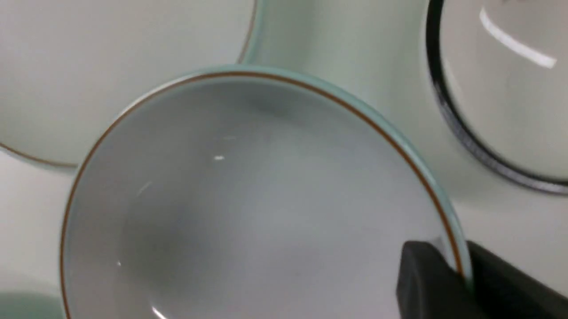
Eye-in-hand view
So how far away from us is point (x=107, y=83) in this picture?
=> about 21.1 cm
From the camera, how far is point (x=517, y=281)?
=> about 9.4 cm
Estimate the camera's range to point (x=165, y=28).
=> about 21.1 cm
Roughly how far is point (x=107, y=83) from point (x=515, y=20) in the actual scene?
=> about 20.7 cm
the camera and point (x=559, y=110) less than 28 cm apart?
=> yes
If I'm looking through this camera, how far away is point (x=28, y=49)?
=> about 21.2 cm
